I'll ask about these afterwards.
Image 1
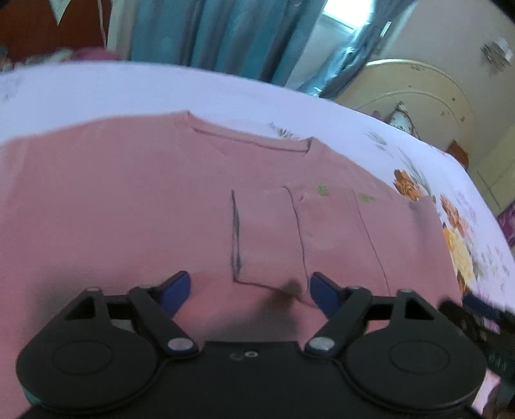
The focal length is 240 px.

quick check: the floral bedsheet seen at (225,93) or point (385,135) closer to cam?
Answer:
floral bedsheet seen at (225,93)
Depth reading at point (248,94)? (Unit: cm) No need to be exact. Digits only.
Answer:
33
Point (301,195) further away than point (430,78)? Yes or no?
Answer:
no
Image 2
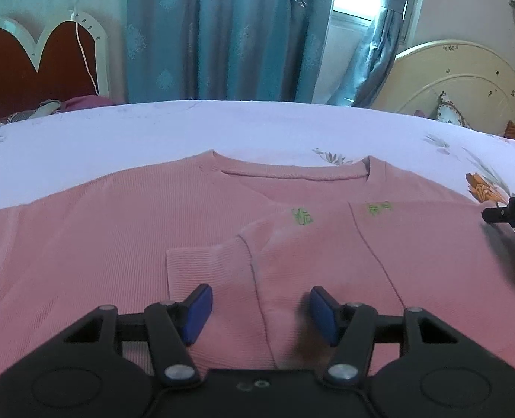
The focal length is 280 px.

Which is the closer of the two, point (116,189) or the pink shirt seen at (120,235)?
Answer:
pink shirt seen at (120,235)
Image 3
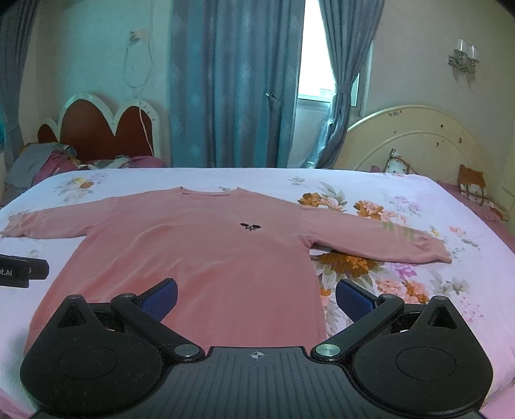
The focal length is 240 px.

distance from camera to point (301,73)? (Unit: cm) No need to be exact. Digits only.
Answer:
132
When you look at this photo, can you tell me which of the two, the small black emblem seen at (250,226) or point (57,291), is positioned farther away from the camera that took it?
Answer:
small black emblem seen at (250,226)
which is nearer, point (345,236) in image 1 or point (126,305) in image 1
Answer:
point (126,305) in image 1
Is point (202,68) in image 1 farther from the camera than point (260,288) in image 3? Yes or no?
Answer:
yes
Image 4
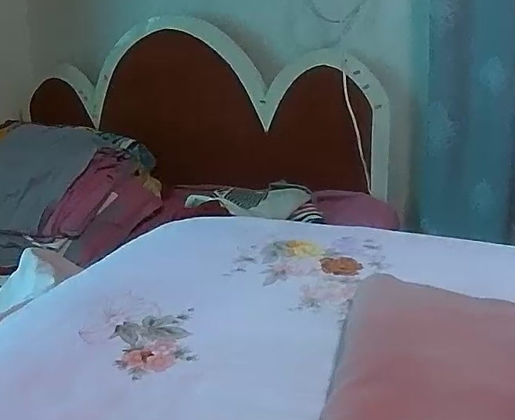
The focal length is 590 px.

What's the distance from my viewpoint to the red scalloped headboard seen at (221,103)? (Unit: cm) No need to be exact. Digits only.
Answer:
190
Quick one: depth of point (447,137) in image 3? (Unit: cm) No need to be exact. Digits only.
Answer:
141
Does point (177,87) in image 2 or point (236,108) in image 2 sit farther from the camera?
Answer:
point (177,87) in image 2
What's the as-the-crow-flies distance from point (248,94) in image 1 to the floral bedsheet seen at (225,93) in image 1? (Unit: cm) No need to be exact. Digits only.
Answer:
4
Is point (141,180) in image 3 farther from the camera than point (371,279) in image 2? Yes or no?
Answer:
yes
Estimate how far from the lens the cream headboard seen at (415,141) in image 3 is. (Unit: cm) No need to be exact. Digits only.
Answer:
147
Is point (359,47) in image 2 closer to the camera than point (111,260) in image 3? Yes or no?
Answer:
no
